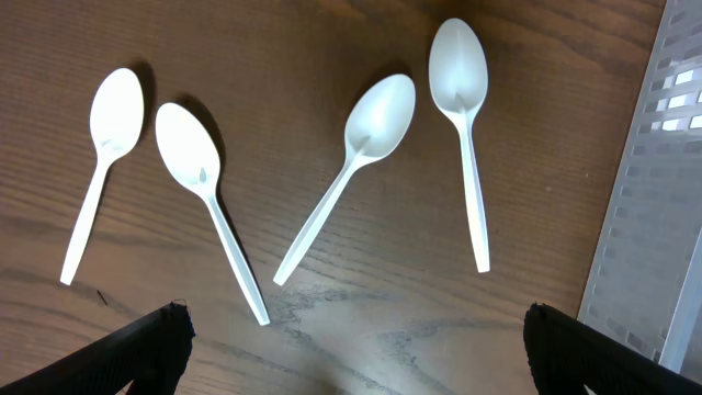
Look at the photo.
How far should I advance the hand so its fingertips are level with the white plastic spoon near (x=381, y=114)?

The fingertips would draw even with the white plastic spoon near (x=381, y=114) after a forward move of 16.1 centimeters.

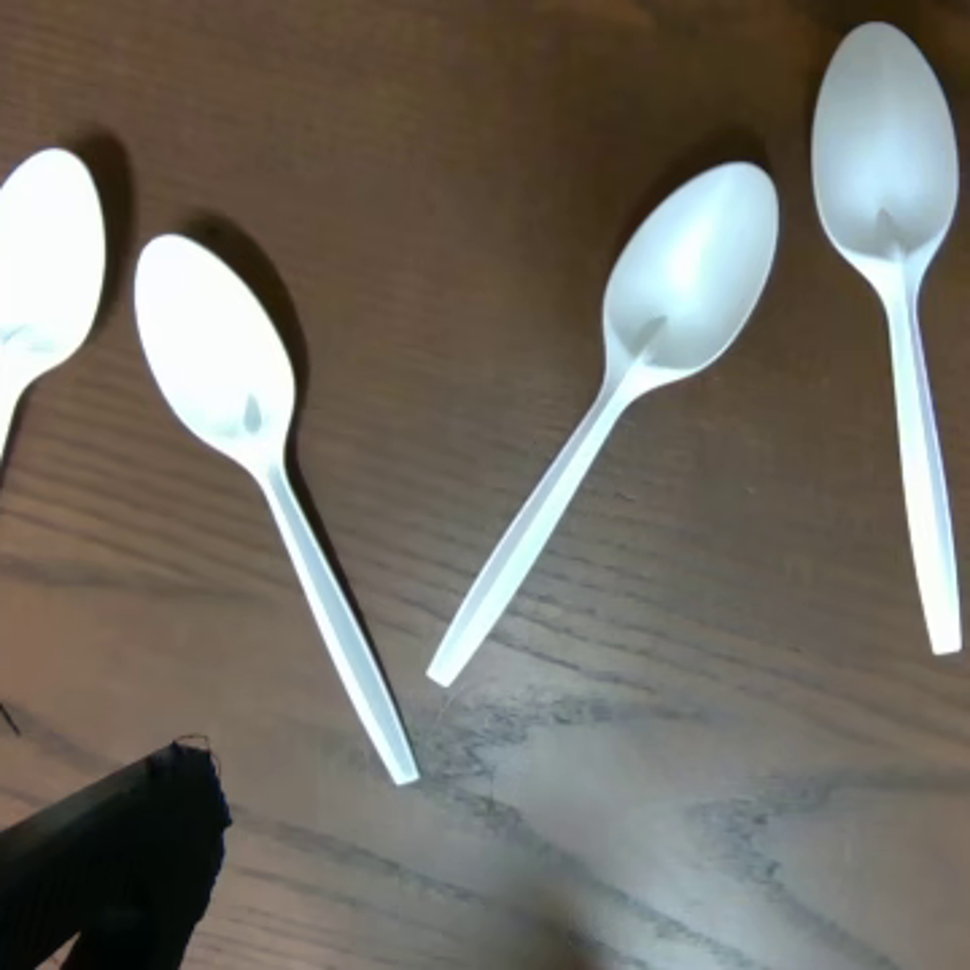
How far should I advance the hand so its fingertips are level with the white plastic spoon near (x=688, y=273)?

The fingertips would draw even with the white plastic spoon near (x=688, y=273) after a forward move of 16.1 centimeters.

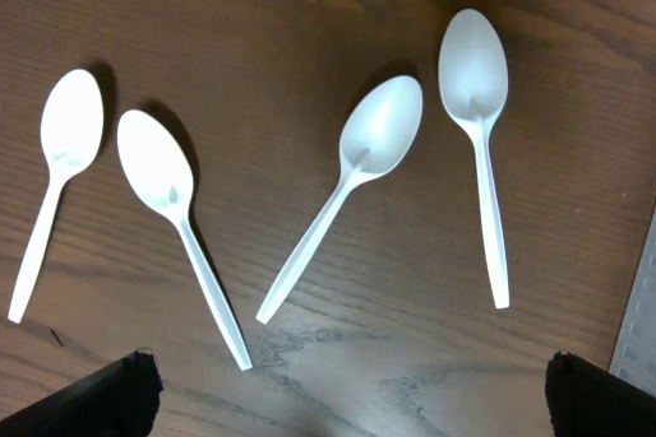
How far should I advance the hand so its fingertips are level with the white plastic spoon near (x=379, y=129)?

The fingertips would draw even with the white plastic spoon near (x=379, y=129) after a forward move of 16.1 centimeters.

